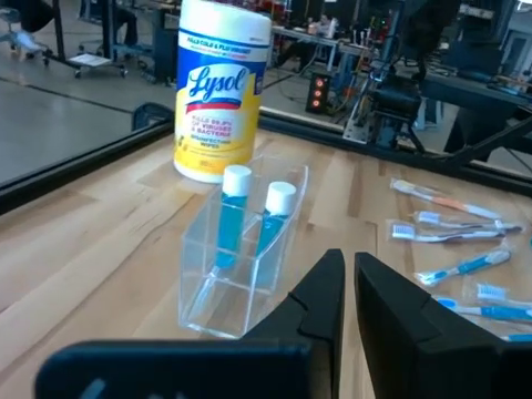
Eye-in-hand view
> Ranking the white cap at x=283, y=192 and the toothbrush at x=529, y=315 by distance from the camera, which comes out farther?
toothbrush
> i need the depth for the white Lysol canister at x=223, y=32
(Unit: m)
0.405
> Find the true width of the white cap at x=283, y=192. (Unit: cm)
2.2
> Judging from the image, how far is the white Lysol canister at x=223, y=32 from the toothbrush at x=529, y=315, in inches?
17.8
